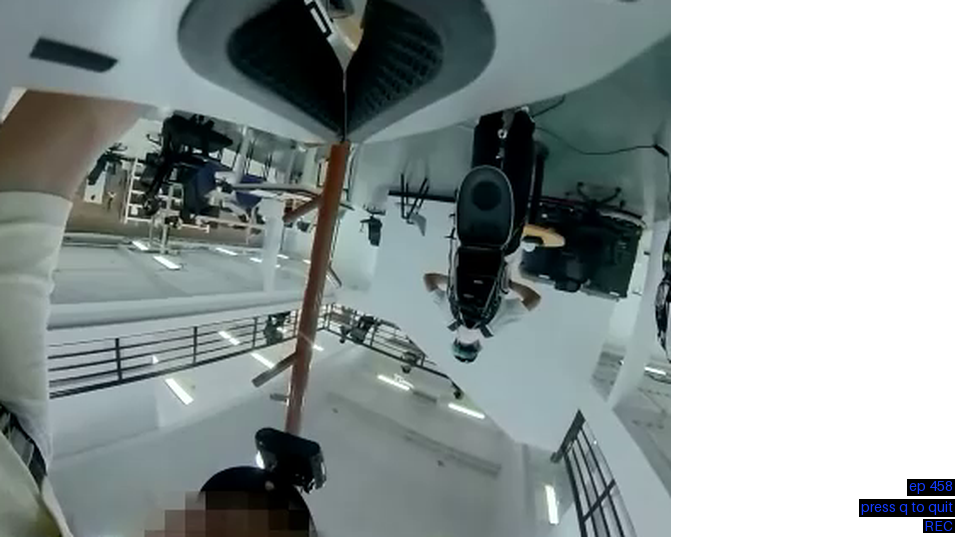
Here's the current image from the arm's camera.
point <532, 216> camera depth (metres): 1.98
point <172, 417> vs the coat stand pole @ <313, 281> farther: point <172, 417>
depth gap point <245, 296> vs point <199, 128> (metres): 3.24
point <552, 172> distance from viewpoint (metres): 2.10
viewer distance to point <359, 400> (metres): 8.56
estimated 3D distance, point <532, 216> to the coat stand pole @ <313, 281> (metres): 2.44
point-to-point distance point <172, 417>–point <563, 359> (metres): 7.76
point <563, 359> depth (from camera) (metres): 3.18
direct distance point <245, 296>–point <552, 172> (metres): 5.42
